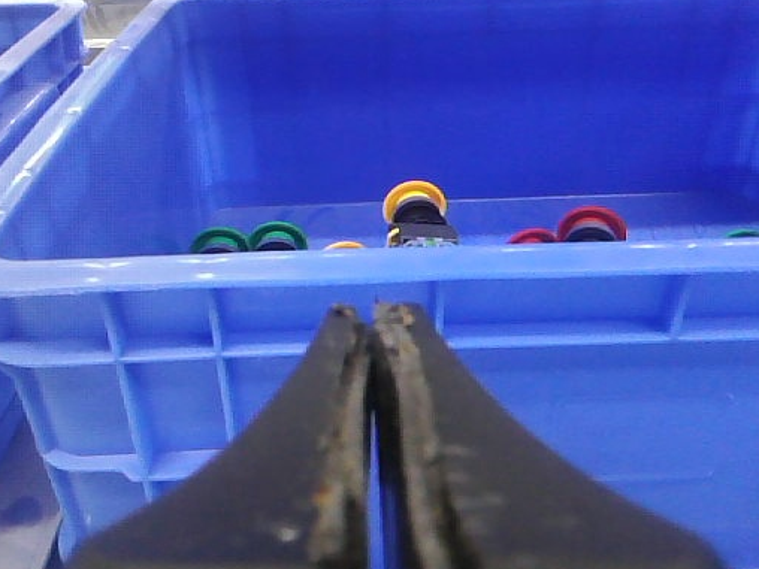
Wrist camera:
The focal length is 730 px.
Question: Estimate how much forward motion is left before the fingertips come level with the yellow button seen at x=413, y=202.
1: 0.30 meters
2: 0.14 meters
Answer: 1: 0.30 meters

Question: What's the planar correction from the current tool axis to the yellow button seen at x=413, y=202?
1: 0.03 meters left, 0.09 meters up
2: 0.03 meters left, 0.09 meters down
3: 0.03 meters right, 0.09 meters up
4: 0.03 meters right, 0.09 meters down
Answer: 4: 0.03 meters right, 0.09 meters down

